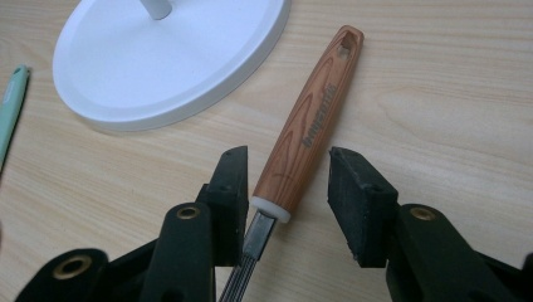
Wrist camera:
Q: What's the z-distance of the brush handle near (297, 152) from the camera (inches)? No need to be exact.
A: Roughly 5 inches.
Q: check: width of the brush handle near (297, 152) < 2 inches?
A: Yes.
